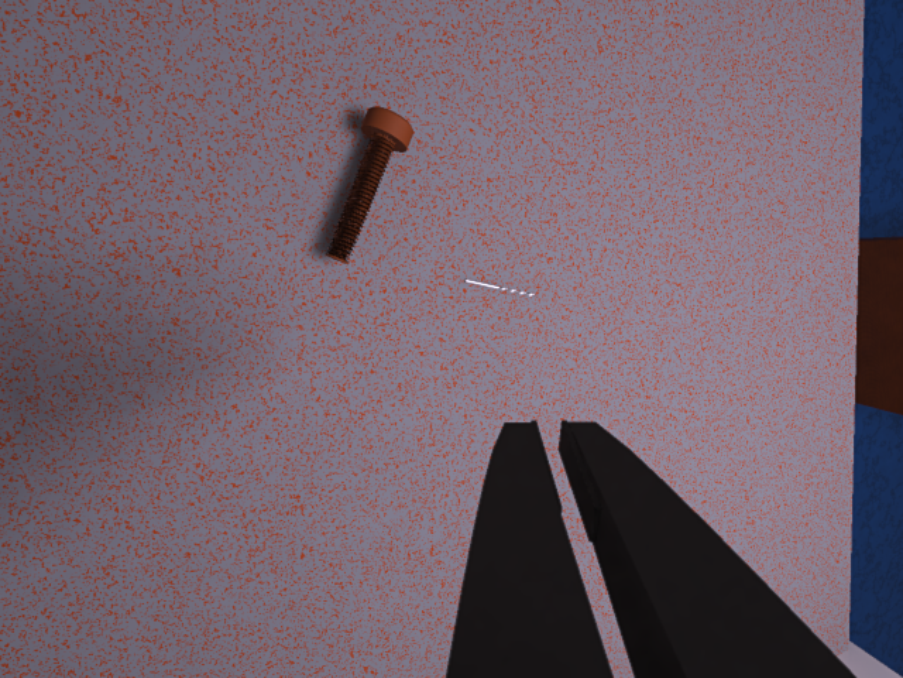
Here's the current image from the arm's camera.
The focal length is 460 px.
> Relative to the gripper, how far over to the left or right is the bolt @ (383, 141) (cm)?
Probably 6.9 centimeters to the left.
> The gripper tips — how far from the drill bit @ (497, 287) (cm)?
Looks like 20.9 centimeters.
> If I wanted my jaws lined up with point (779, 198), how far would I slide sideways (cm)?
My estimate is 26.4 centimeters to the right.
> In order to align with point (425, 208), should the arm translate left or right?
It's left for point (425, 208).
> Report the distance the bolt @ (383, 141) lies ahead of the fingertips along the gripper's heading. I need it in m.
Close to 0.190 meters.
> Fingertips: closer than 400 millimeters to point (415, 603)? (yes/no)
yes
